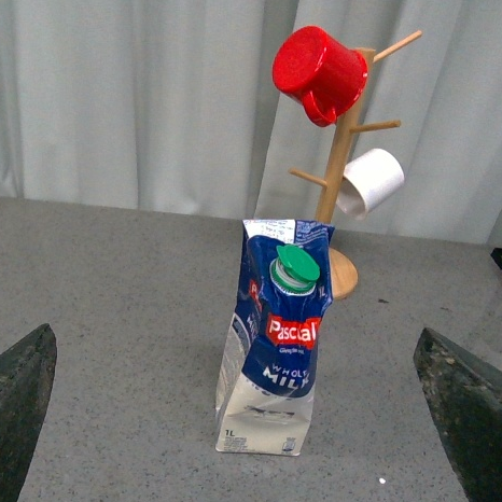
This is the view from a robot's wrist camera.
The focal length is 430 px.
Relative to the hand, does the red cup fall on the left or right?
right

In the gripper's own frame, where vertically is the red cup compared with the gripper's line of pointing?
0.020 m up

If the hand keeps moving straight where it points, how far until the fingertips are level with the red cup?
approximately 0.360 m

